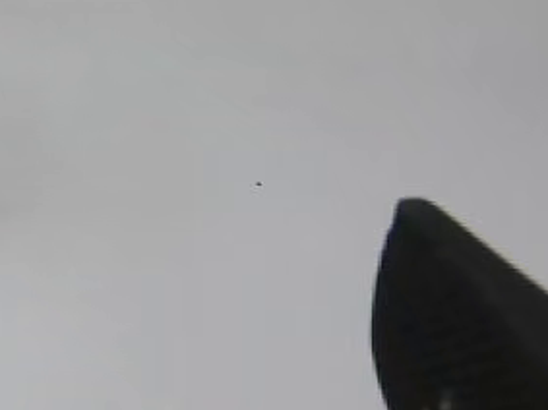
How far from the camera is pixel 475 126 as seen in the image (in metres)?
0.406

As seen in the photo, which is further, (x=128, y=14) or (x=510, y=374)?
(x=128, y=14)

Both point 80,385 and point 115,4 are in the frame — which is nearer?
point 80,385

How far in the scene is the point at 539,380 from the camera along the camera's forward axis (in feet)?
0.285

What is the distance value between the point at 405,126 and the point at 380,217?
0.151 feet

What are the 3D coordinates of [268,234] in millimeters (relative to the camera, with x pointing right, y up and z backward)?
(-2, -11, -370)

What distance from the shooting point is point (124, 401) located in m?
0.331

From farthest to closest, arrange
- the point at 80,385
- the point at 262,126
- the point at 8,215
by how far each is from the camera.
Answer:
the point at 262,126 > the point at 8,215 > the point at 80,385

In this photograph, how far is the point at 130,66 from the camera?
15.97 inches

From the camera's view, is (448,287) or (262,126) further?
(262,126)

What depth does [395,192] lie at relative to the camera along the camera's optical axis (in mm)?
386

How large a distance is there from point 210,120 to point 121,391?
0.119m

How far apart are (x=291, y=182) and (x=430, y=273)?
0.906ft

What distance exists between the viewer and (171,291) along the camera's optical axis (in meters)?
0.354

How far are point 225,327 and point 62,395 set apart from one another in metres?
0.062

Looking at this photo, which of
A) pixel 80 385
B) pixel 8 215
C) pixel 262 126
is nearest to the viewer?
pixel 80 385

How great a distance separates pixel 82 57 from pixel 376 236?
5.77 inches

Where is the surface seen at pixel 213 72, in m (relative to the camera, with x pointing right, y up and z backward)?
(-0.025, 0.057, -0.408)

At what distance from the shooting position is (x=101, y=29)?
16.34 inches

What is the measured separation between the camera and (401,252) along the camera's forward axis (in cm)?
11.5

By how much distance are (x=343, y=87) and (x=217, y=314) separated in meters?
0.118

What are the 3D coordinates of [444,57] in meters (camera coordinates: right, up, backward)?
(0.074, 0.065, -0.424)

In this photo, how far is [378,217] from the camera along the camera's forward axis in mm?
379
